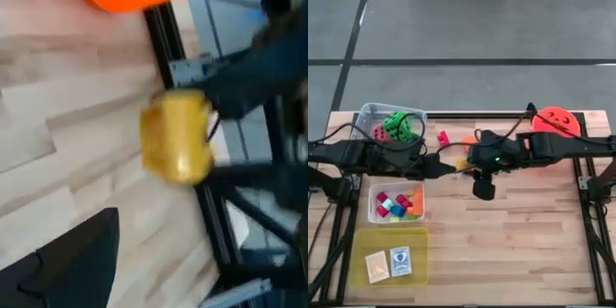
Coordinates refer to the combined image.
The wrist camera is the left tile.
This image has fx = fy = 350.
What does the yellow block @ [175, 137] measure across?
3.3 centimeters.
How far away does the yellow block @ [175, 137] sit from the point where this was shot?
15.4 centimeters.
